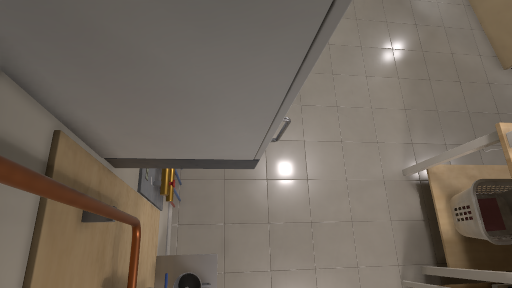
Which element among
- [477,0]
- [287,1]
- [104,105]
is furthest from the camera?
[477,0]

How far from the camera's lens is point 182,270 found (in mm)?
1428

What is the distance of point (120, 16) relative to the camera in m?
0.288

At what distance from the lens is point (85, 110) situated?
474 millimetres

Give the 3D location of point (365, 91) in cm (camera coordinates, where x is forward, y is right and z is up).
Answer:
(255.3, 92.4, 44.3)

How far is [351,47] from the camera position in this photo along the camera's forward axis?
268.7 centimetres

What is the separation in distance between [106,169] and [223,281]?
1.455 m

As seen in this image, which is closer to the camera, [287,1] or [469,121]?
[287,1]

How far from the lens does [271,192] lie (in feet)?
7.044

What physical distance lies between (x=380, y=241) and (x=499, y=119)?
5.387ft

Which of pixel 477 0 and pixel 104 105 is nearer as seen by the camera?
pixel 104 105

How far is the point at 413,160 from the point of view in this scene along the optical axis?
7.891 feet

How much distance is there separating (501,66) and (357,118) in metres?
1.662

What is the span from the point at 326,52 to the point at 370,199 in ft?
4.221

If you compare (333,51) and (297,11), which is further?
(333,51)

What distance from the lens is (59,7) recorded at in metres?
0.275

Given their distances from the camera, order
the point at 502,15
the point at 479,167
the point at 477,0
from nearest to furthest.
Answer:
the point at 479,167 < the point at 502,15 < the point at 477,0

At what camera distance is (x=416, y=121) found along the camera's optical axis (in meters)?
2.531

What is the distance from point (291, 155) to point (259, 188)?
0.353 m

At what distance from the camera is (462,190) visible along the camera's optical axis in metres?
2.132

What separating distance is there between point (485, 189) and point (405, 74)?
114.7cm

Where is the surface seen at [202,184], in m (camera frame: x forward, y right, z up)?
(2.094, -0.370, -0.280)

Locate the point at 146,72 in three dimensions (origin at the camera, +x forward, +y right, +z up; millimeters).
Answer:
(379, -137, 89)
